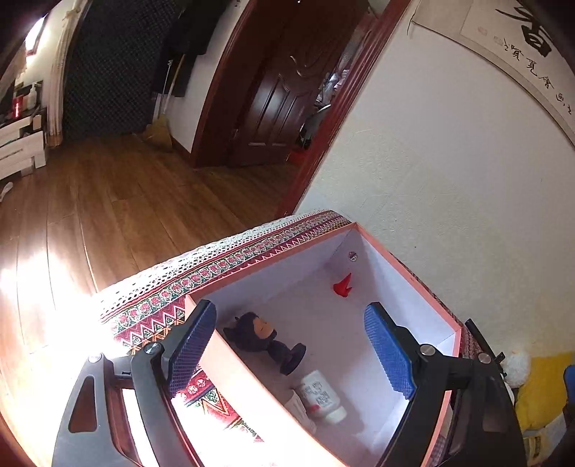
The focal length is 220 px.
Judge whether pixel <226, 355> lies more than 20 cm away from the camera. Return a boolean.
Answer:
False
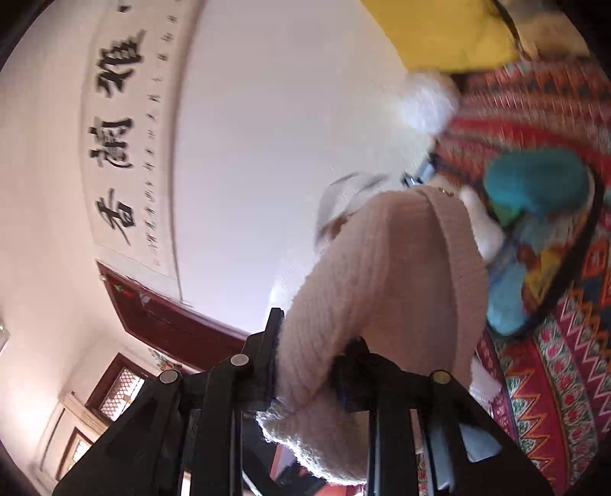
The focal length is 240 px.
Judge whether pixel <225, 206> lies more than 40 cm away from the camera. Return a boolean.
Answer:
True
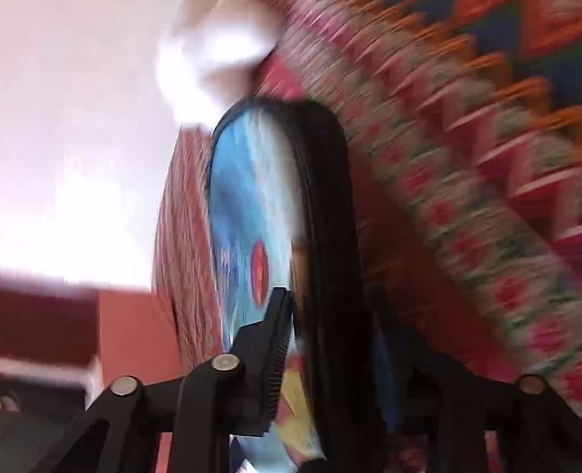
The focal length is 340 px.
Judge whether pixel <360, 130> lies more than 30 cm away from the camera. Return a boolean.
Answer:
False
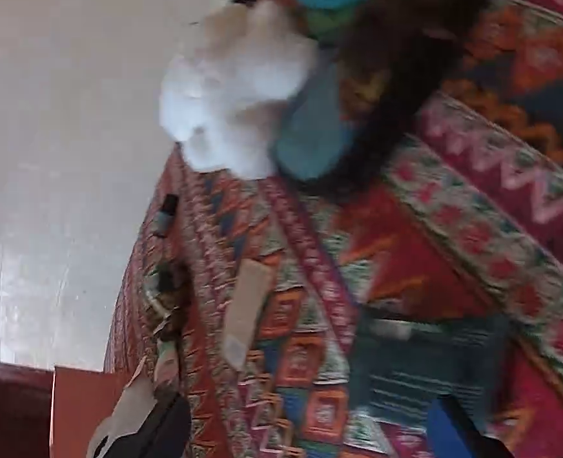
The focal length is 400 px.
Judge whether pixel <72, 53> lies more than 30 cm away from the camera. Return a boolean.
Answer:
True
